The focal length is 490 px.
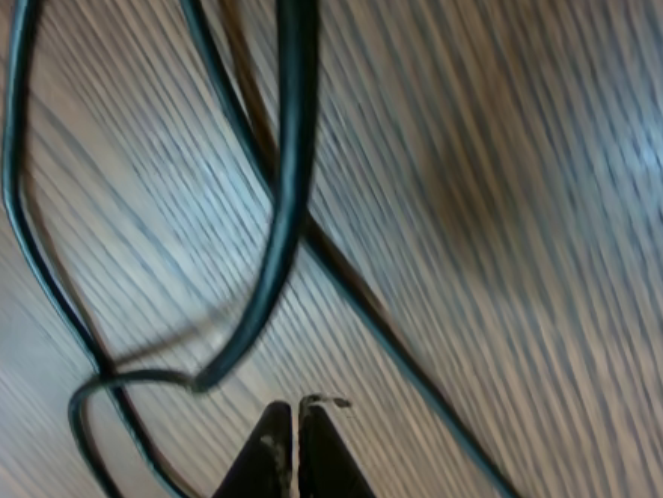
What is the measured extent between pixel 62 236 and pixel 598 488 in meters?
0.178

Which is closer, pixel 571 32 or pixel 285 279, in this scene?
pixel 571 32

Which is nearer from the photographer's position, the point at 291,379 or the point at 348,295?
the point at 348,295

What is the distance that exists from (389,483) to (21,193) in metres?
0.154

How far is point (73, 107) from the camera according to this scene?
0.128 metres

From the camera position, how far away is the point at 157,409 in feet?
0.603

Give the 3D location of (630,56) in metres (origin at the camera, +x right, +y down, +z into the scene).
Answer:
(0.053, -0.034, 0.091)

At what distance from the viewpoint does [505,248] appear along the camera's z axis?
114mm

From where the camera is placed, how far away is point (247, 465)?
6.7 centimetres

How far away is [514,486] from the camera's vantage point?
0.150 m

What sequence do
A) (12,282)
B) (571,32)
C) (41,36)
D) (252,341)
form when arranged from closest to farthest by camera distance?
(571,32), (41,36), (252,341), (12,282)

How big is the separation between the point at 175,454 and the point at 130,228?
0.105 meters

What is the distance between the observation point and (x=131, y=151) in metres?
0.130

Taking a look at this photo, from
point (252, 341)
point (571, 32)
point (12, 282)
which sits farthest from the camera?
point (12, 282)

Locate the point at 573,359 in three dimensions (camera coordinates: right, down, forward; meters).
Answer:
(0.059, 0.027, 0.124)

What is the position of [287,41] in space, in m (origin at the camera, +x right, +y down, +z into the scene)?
(-0.010, -0.044, 0.104)

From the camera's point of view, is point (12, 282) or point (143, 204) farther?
point (12, 282)

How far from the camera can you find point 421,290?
0.126m

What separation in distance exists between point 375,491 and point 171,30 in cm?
15.6

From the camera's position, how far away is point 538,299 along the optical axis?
0.388 ft

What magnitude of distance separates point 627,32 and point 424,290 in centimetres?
6.7

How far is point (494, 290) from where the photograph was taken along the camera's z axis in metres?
0.120

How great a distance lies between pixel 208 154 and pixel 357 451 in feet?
0.353
